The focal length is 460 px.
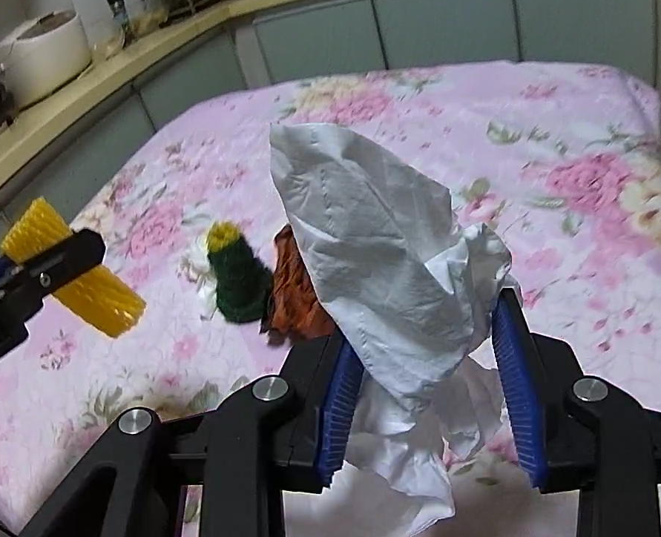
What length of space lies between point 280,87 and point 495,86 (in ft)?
1.029

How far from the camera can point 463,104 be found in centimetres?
44.9

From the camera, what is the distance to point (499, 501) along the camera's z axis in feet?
0.575

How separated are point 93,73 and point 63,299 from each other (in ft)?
3.303

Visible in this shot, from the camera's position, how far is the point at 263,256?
0.369m

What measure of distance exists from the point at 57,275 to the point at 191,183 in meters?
0.337

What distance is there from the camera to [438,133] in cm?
41.7

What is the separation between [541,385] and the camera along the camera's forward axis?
0.077 metres

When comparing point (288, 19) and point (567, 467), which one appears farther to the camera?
point (288, 19)

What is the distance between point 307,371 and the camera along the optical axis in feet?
0.299

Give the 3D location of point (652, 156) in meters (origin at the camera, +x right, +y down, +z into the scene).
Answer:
(0.266, -0.087, 0.303)

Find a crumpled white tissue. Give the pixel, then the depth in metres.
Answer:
[398, 271], 0.085 metres

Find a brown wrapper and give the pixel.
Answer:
(298, 278)

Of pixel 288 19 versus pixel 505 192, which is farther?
pixel 288 19

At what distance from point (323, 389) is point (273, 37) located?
129.3 cm

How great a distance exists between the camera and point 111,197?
1.774 ft

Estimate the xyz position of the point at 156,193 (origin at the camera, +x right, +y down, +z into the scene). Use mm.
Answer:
(-206, -78, 502)

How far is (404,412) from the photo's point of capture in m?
0.104
